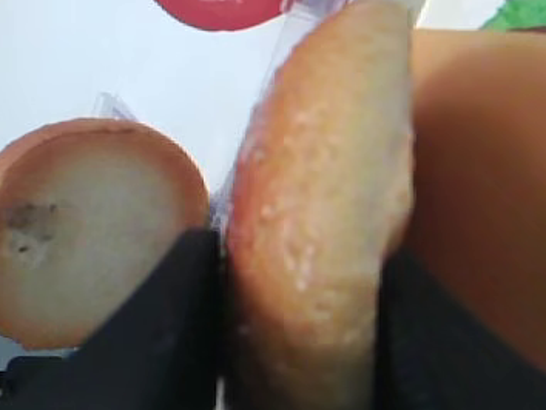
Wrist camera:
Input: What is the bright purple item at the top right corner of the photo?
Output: The item in the top right corner is green, not purple, and looks leafy.
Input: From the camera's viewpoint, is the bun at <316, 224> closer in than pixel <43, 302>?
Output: yes
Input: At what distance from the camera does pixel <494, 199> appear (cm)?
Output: approximately 14.4 centimetres
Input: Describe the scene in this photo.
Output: A dark gripper reaches in from the bottom and holds a golden-tan, bread-like piece with small pale bumps on it. To its left is a round tan piece with a darker brown rim and a dark mark, and to its right is a large smooth orange item. Parts of something red and something green show along the top, against a white background.
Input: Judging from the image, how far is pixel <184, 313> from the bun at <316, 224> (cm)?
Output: approximately 1.9 centimetres
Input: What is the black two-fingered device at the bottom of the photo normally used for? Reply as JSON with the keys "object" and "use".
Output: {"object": "gripper", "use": "grasping and holding things"}
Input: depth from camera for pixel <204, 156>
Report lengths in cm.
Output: approximately 34.0 centimetres
